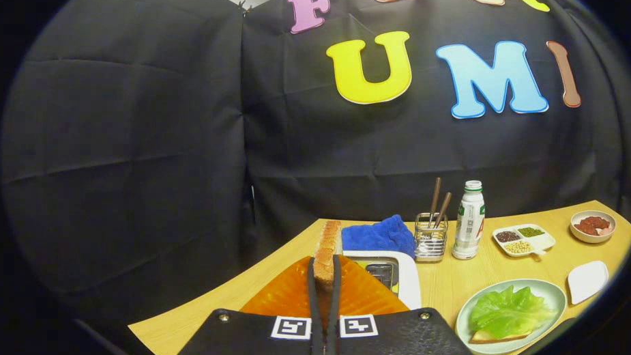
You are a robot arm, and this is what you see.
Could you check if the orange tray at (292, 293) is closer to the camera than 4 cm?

No.

